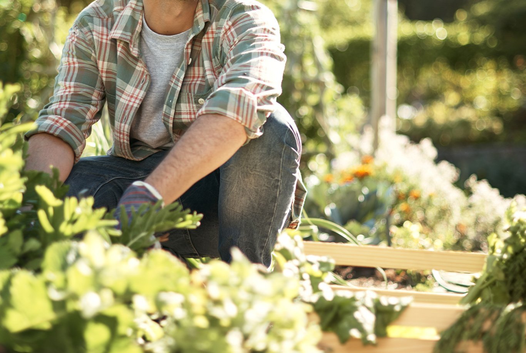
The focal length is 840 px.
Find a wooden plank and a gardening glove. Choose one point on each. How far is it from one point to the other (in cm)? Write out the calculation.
Wooden plank: at (396, 257), depth ≈ 211.4 cm
Gardening glove: at (136, 199), depth ≈ 172.8 cm
Offset in the image plane ≈ 62.1 cm
Depth offset = 211.4 - 172.8 = 38.6 cm
Total distance = √(offset in the image plane² + depth offset²) = √(62.1² + 38.6²) = 73.1 cm
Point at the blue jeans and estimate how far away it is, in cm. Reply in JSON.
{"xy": [218, 194], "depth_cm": 220.8}
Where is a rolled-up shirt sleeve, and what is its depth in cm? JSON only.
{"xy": [73, 95], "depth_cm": 221.9}
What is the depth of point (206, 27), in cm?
222.2
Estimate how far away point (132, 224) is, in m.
1.620
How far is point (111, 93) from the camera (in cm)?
231.5
